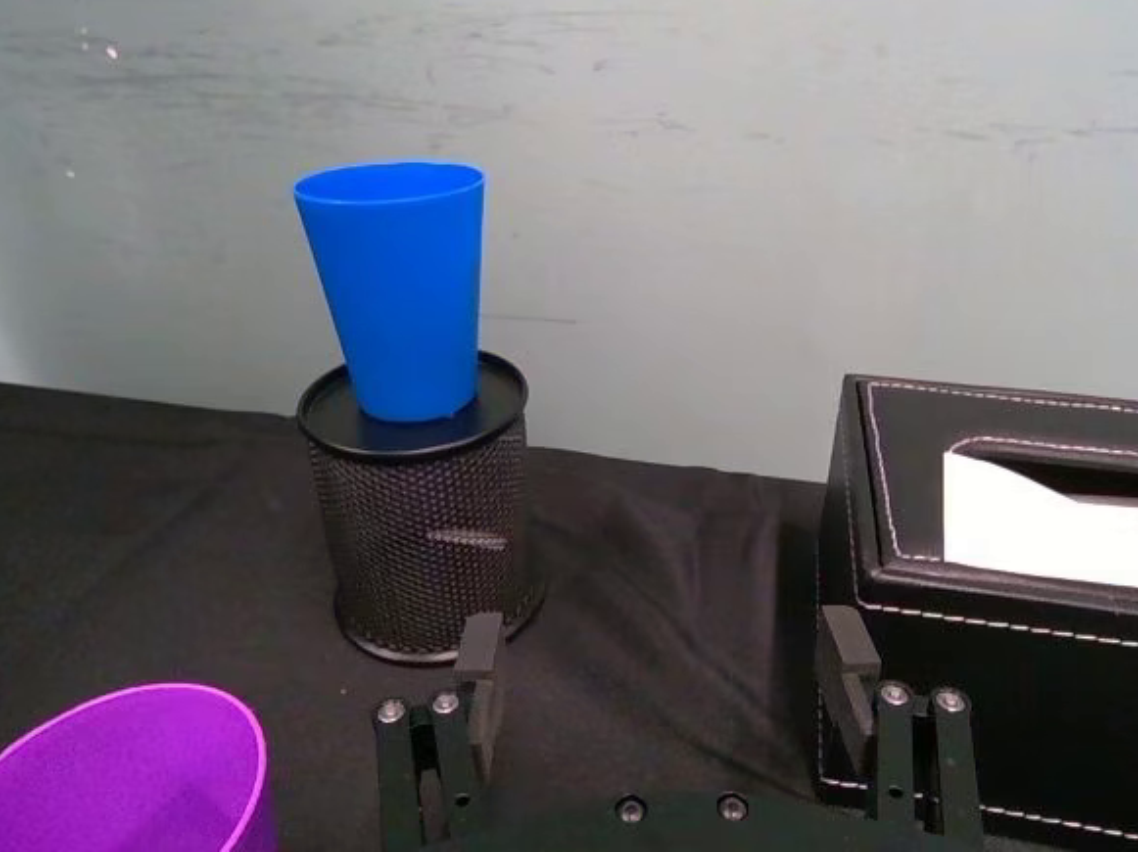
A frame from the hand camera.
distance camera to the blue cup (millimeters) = 235
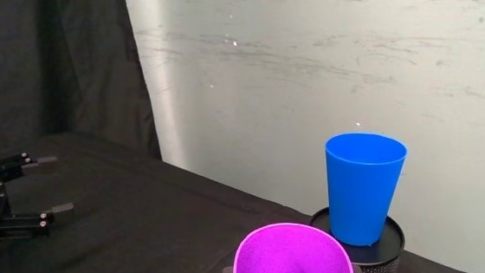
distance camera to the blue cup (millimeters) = 263
